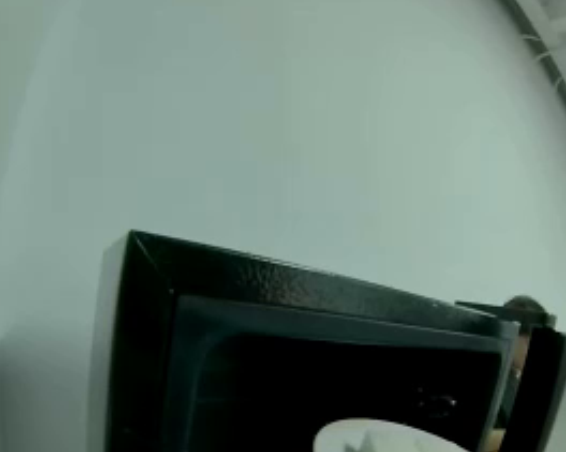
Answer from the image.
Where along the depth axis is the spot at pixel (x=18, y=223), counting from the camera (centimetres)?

44.9 centimetres.

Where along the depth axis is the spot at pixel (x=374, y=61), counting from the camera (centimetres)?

84.3 centimetres.

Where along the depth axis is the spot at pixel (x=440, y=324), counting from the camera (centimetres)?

21.3 centimetres.

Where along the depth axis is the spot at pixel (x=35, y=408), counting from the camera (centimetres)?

41.9 centimetres.

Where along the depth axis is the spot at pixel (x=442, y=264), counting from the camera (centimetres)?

90.9 centimetres.

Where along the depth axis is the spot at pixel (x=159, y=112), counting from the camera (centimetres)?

58.2 centimetres.

